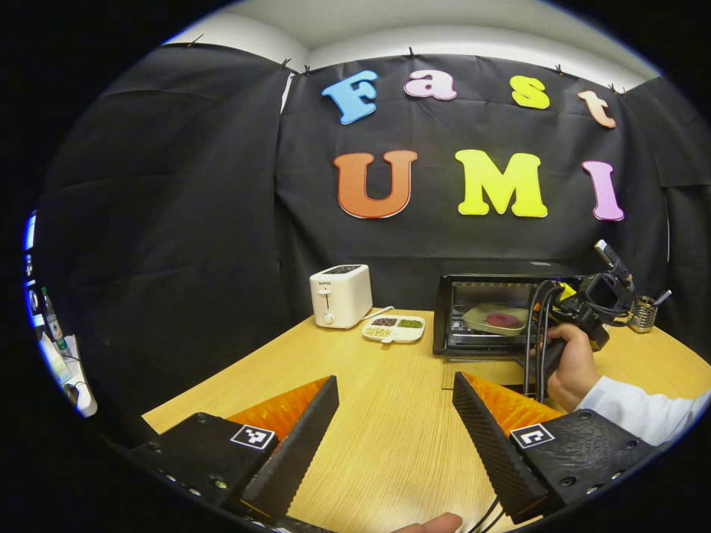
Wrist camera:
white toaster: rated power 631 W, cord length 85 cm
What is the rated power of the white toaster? The white toaster's rated power is 631 W.
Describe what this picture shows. A two-jawed gripper faces a wooden surface with a white toaster, a divided food tray and a dark oven, while a person's hand holds a black device and colourful letters hang on a black curtain behind.
Which object lies further away from the lens, the bench at (385, 453) or point (341, 368)? point (341, 368)
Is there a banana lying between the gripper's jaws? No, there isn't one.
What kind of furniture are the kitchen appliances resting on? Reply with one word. Table
